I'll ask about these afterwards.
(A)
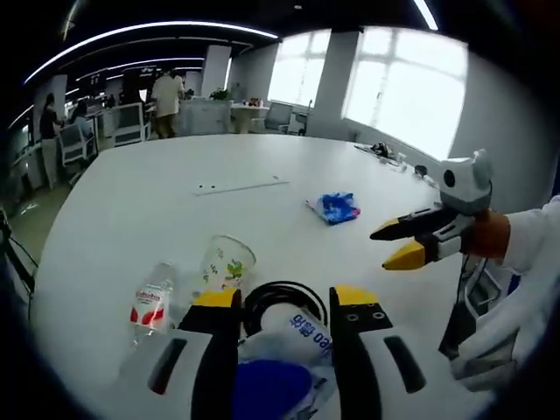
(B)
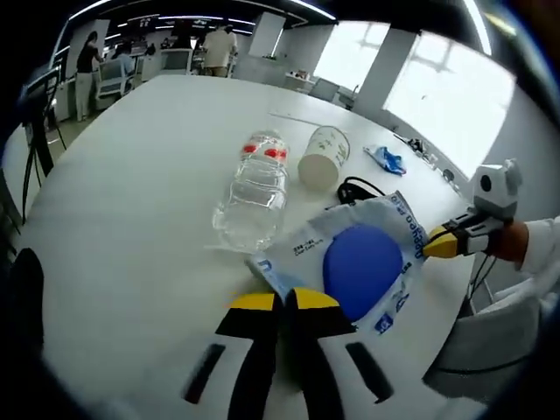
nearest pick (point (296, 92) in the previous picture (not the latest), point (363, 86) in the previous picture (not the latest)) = Point (363, 86) in the previous picture (not the latest).
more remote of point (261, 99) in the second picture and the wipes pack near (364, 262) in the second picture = Point (261, 99) in the second picture.
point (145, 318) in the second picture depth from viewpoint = 8 cm.
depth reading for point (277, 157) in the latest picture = 16 cm.
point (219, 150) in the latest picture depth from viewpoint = 24 cm.
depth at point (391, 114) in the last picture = 222 cm.
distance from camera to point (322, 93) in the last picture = 265 cm.
